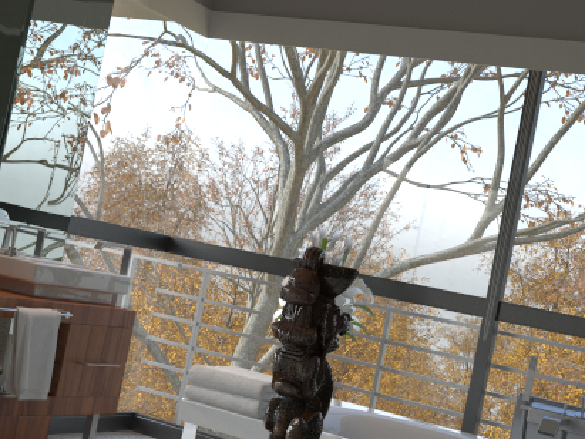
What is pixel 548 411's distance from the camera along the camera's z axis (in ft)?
17.5

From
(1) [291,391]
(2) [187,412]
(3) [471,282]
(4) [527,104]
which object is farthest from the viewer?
(3) [471,282]

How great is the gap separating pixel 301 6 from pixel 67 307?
2.27 metres

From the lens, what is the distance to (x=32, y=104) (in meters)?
5.55

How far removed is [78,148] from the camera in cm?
596

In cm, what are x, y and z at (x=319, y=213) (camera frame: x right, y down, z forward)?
(41, -10, 2001)

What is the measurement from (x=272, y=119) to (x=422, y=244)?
34.1ft

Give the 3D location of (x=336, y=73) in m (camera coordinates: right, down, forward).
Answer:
(0.65, -2.19, 19.13)

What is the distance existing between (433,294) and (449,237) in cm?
197

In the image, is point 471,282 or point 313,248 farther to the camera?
point 471,282

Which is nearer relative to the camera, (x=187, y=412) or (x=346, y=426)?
(x=187, y=412)

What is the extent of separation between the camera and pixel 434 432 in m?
5.37

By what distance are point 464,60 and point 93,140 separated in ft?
9.33

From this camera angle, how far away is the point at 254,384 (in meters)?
4.43

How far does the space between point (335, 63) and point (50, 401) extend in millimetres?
15043

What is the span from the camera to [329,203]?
71.2 feet

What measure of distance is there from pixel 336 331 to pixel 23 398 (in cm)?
342

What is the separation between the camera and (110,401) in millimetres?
5693

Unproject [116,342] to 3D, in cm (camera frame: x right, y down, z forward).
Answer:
(-80, 56, 566)

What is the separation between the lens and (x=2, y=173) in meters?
5.44

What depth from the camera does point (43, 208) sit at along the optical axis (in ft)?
18.8

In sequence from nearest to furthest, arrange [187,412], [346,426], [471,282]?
[187,412], [346,426], [471,282]

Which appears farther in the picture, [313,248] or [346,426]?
[346,426]
